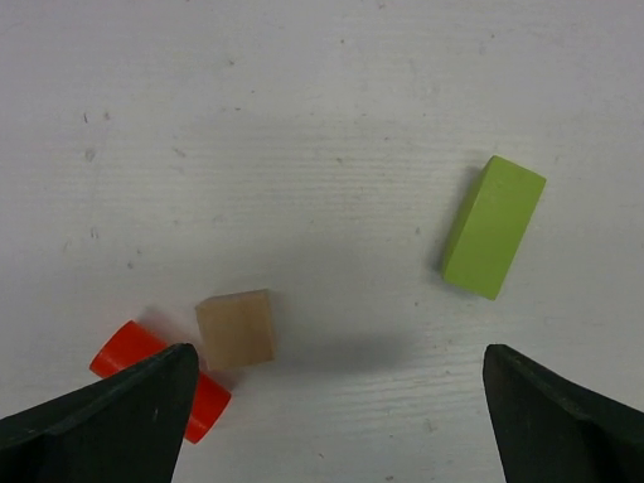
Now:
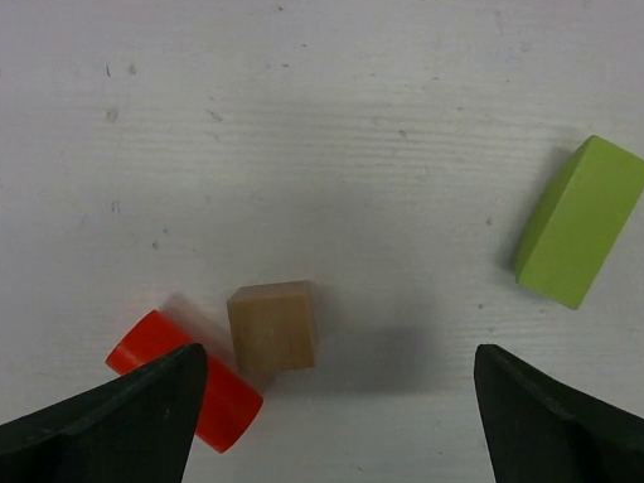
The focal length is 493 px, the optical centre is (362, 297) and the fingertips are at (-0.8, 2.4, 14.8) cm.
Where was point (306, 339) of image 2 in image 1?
[266, 338]
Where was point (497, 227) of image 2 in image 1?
[424, 235]
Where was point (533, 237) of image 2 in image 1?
[454, 241]
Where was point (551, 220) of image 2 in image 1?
[466, 226]
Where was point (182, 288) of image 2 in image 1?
[155, 301]
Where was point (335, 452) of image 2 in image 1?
[297, 439]
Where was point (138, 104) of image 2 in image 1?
[112, 144]
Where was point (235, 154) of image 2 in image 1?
[198, 184]
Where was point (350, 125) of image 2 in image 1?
[295, 156]
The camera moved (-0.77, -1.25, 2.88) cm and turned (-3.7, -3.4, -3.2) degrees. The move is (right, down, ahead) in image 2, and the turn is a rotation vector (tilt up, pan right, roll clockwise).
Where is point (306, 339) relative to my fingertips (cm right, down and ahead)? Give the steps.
Match in image 1: (266, 338)
Lens distortion: small
Corrected for the turn = (266, 338) rotated by (3.7, 3.4, 3.2) degrees = (295, 301)
Disparity in y = 301 - 339 = -38 px
Pixels from centre = 301 - 297 = 4 px
Depth = (focal length × move down - pixels from centre × move ahead) / disparity = (493 × (-1.25) - 4 × 2.88) / (-38) = (-616.25 - 11.52) / (-38) = -627.77 / (-38) = 16.5 cm
Right of the camera = (x - centre x) × depth / focal length = (306 - 362) × 16.5 / 493 = -1.9 cm
Down from the camera = (y - centre y) × depth / focal length = (339 - 297) × 16.5 / 493 = 1.4 cm
Offset = (right, down, depth) - fingertips = (-1.9, 1.4, 16.5) - (-0.8, 2.4, 14.8) = (-1.1, -1.0, 1.7) cm
Between the fingers? no
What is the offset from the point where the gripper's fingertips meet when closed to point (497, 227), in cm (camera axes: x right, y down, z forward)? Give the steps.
Match in image 1: (424, 235)
Lens distortion: small
Corrected for the turn = (424, 235) rotated by (3.7, 3.4, 3.2) degrees = (459, 206)
Disparity in x = 459 - 497 = -38 px
Pixels from centre = 459 - 362 = 97 px
Depth = (focal length × move right - pixels from centre × move ahead) / disparity = (493 × (-0.77) - 97 × 2.88) / (-38) = (-379.61 - 279.36) / (-38) = -658.97 / (-38) = 17.3 cm
Right of the camera = (x - centre x) × depth / focal length = (497 - 362) × 17.3 / 493 = 4.7 cm
Down from the camera = (y - centre y) × depth / focal length = (227 - 297) × 17.3 / 493 = -2.5 cm
Offset = (right, down, depth) - fingertips = (4.7, -2.5, 17.3) - (-0.8, 2.4, 14.8) = (5.5, -4.9, 2.5) cm
Between the fingers? no
